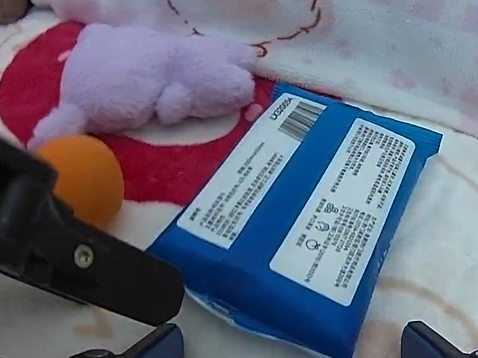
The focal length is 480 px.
Could you tell me how far apart the purple plush at (126,77) and the blue wipes packet at (282,244) really are, in centimetres? Roughly is fine. Leave out the unit. 12
I'd like to know the width of the blue wipes packet. (in centimetres) Roughly is fine. Leave out the unit. 7
